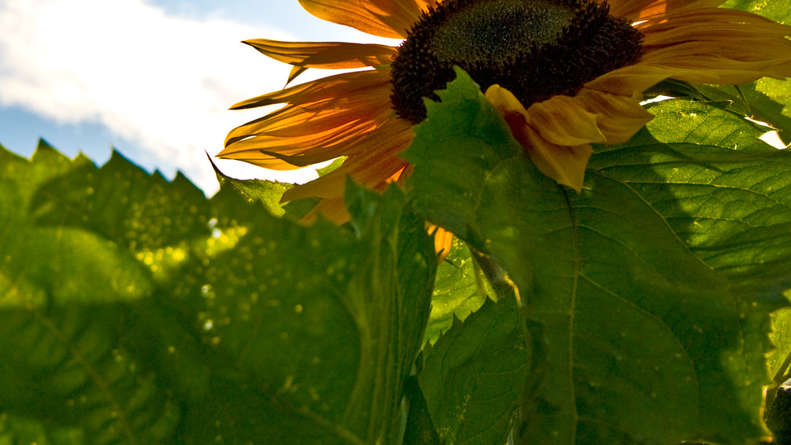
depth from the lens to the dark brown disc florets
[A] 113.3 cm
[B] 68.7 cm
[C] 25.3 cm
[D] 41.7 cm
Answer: [D]
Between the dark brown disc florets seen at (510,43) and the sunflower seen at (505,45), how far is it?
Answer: 0.2 cm
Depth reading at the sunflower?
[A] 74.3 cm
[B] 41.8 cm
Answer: [B]
